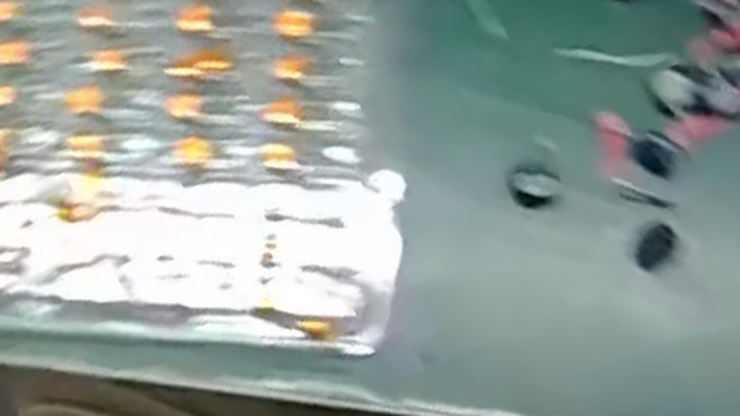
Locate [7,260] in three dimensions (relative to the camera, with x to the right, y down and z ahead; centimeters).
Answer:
(-14.0, 2.0, 49.0)

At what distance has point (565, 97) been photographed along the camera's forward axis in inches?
19.17

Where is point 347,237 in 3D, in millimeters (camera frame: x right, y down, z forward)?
(-9, 11, 479)

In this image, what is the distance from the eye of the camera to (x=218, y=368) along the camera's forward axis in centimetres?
47.7

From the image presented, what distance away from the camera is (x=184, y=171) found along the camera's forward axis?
0.49 m

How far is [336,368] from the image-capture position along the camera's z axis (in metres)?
0.47

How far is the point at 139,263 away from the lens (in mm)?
488

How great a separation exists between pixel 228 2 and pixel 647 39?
0.17 meters

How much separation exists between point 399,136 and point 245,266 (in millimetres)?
77

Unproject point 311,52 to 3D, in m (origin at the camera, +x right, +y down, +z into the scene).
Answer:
(-0.023, -0.061, 0.491)

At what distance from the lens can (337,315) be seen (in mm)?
472

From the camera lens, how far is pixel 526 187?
47.8 centimetres

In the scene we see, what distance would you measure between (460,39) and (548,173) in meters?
0.06

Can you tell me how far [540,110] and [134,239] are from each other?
0.17 m

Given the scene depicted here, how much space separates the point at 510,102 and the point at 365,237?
0.08 m

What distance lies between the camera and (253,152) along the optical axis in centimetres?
49.1

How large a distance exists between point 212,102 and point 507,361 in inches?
6.00

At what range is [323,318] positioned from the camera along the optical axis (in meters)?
0.47
